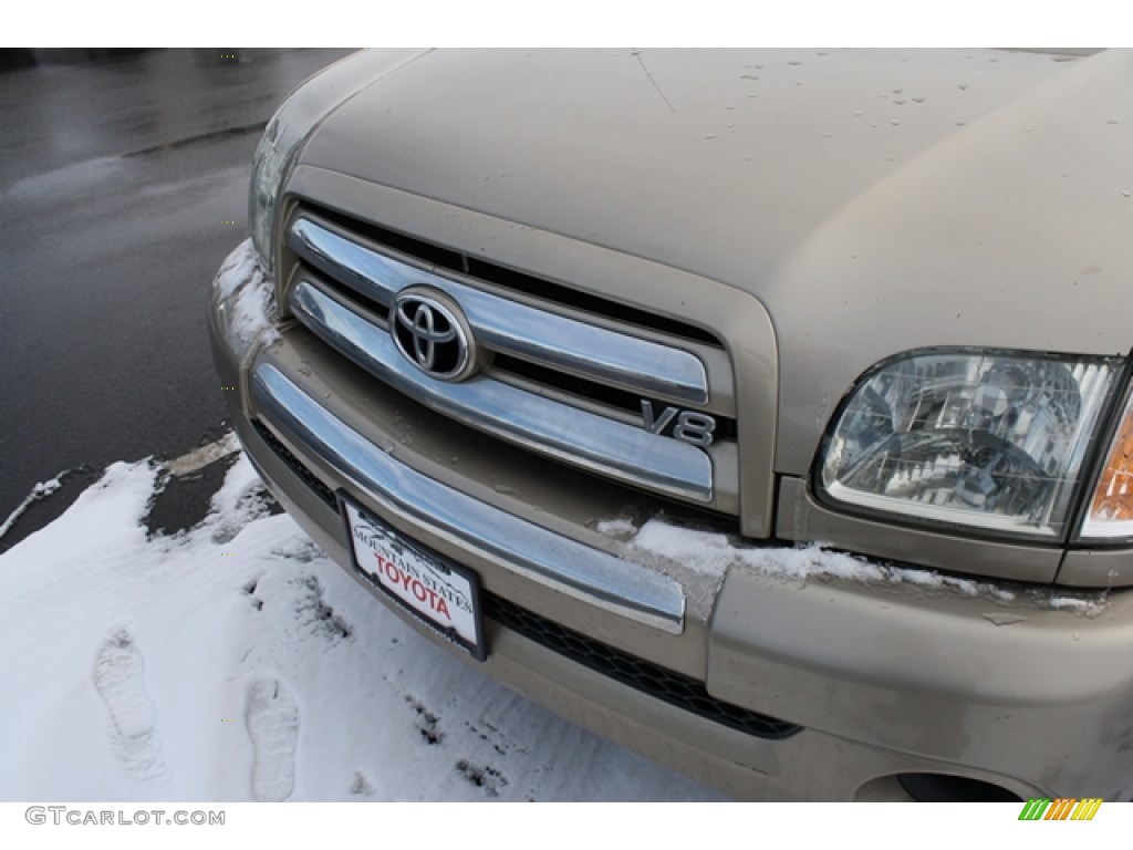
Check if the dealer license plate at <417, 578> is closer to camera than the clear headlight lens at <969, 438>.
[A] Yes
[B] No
B
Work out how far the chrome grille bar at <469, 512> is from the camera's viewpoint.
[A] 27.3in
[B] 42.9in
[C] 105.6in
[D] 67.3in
D
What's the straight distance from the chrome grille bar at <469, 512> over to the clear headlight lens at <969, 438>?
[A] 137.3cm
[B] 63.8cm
B
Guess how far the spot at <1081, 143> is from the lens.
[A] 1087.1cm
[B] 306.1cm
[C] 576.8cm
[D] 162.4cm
D
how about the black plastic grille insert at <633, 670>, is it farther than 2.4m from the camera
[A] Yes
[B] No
B
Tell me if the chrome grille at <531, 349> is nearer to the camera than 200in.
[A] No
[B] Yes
B
